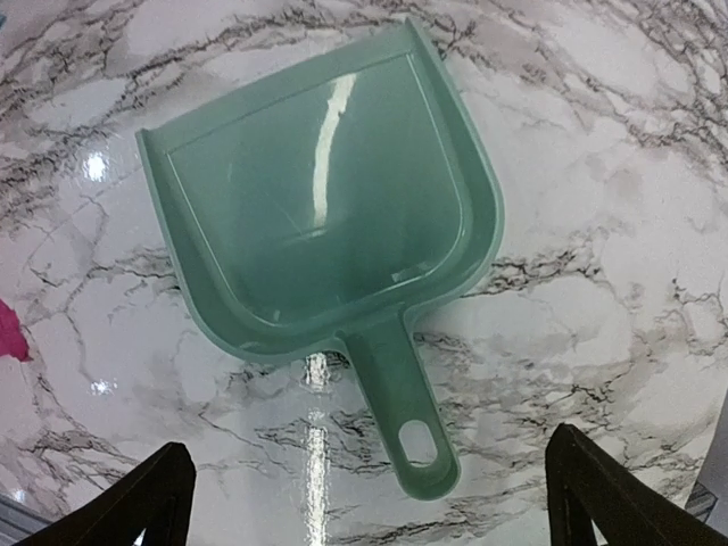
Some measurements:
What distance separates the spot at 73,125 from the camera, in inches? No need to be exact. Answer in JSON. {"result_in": 7}
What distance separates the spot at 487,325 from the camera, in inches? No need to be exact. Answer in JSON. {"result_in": 7}
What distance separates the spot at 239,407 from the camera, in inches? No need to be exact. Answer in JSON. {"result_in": 7}
